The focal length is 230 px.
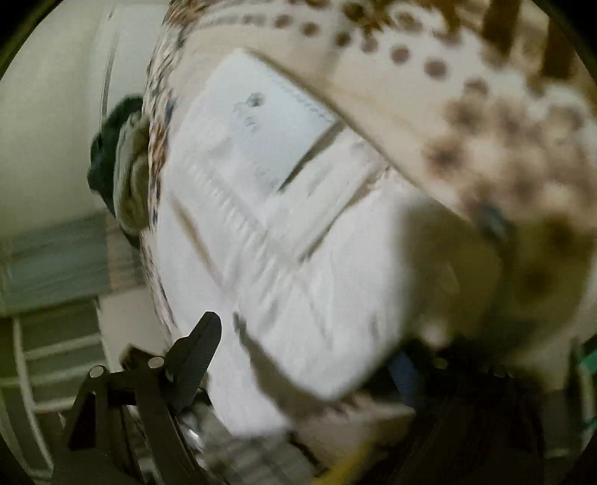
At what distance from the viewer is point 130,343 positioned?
134.4 centimetres

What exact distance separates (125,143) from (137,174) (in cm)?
12.6

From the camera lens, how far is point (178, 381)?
6.3cm

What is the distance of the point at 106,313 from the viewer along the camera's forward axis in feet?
4.452

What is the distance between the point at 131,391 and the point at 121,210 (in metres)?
0.730

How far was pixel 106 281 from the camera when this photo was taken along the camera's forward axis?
1.405 metres

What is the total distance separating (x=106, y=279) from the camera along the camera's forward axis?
4.641 feet

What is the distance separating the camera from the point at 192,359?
0.076 meters

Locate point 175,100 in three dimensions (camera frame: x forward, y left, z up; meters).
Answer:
(0.189, 0.137, 0.172)

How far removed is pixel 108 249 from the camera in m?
1.568

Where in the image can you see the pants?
[269,209]

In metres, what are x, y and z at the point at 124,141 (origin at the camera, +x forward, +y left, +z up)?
(0.487, 0.525, 0.341)

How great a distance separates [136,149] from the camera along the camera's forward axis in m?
0.479

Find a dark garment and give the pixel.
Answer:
(104, 163)
